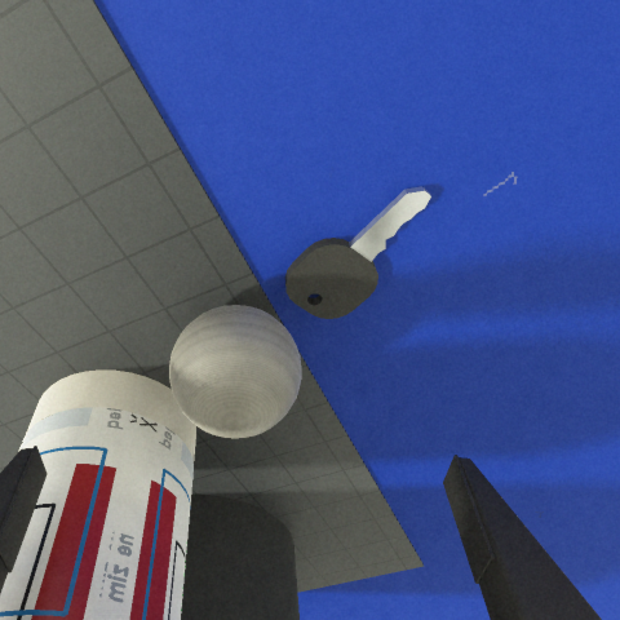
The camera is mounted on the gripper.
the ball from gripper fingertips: 21 millimeters.
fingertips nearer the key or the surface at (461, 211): The key.
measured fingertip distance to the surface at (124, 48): 92 millimeters.
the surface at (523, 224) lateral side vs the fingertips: Right.
